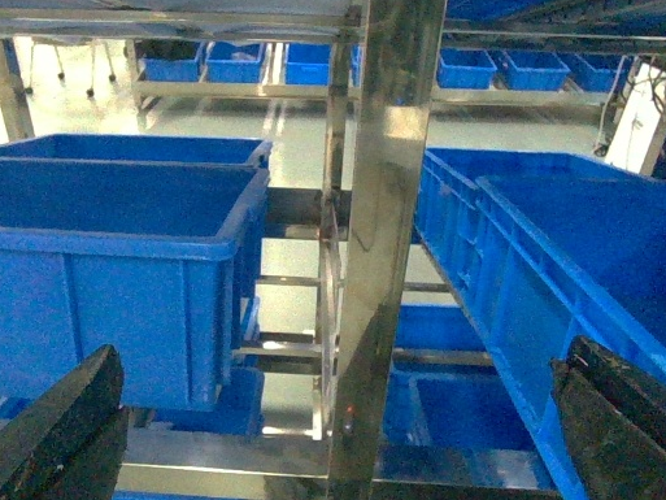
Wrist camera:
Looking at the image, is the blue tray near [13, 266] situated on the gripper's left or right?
Left.

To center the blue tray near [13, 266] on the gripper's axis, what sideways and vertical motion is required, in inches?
9.6 inches left, 6.7 inches down.

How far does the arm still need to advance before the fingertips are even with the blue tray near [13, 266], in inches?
11.6 inches.

